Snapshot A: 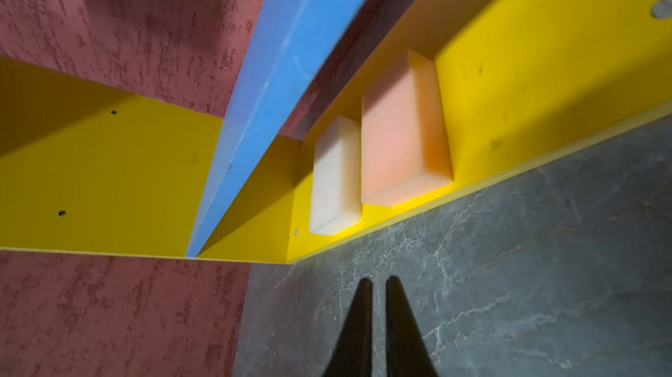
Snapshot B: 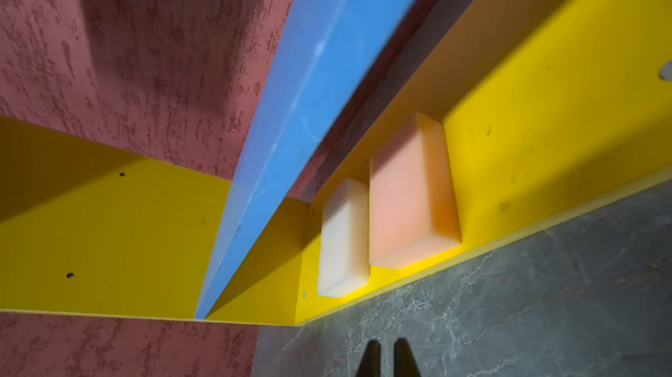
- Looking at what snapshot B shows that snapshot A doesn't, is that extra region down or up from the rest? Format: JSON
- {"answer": "up"}
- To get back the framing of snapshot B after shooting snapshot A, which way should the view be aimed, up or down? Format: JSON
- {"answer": "up"}
